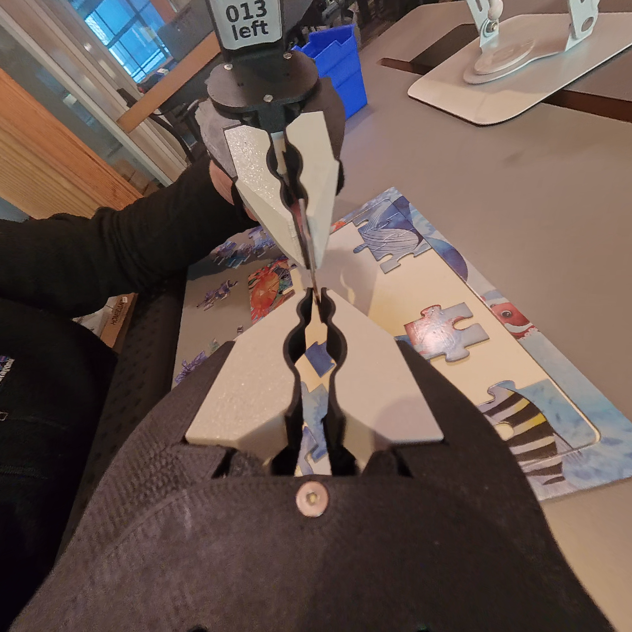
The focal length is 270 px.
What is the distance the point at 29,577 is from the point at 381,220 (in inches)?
18.88

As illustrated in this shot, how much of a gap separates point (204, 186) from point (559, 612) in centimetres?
37.6

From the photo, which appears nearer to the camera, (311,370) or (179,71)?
(311,370)

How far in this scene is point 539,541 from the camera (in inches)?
1.88

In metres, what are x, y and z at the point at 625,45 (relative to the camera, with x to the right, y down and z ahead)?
(0.291, -0.254, 0.249)

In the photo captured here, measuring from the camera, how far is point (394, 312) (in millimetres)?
224

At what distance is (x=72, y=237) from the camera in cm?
36.8

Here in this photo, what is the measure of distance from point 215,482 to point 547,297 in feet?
0.708

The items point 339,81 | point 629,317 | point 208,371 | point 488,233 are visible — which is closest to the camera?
point 208,371

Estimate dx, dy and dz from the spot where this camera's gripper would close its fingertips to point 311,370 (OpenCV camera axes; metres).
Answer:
(-0.004, 0.063, 0.082)

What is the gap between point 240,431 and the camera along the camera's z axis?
6.5cm

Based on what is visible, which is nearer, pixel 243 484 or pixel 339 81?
pixel 243 484

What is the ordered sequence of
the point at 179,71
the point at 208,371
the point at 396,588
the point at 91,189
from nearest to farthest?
the point at 396,588 < the point at 208,371 < the point at 179,71 < the point at 91,189

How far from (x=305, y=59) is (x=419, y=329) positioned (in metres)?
0.204

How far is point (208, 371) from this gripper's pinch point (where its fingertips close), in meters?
0.085

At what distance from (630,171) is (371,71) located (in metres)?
0.554

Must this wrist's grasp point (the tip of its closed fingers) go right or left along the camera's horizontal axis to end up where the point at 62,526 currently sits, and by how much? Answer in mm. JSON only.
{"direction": "left", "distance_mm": 256}

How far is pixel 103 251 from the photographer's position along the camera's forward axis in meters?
0.382

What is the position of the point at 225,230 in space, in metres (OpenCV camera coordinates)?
(-0.123, -0.116, 0.361)

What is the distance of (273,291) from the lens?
1.052ft

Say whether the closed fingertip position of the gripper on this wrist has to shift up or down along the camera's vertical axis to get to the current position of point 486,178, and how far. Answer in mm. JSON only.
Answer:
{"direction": "up", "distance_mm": 117}

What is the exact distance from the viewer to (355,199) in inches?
13.39

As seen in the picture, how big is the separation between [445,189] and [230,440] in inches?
11.94

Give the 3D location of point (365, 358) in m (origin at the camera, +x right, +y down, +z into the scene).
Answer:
(0.016, 0.014, 0.087)

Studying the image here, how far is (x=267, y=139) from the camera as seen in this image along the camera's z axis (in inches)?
6.30

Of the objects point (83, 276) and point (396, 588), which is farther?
point (83, 276)

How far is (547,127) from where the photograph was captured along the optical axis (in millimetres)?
248
